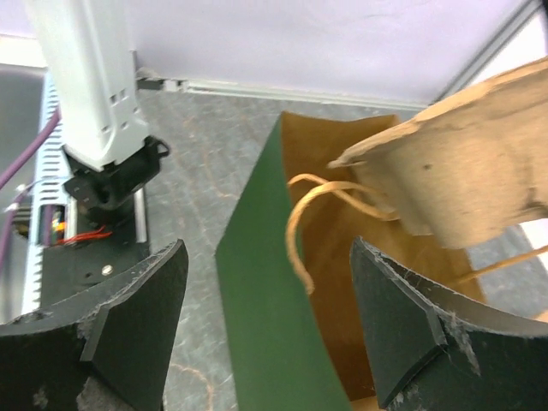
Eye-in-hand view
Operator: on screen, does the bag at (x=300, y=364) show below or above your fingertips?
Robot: below
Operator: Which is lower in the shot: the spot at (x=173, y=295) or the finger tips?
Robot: the spot at (x=173, y=295)
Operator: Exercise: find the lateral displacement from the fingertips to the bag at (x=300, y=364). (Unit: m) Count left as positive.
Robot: -0.019
